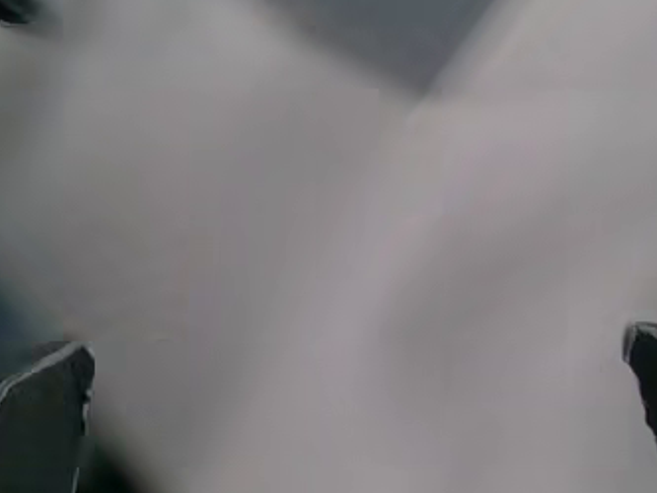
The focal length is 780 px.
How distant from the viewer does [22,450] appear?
0.074 metres

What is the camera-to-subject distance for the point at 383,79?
0.237 metres

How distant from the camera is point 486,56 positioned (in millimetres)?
225

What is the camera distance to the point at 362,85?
240 mm
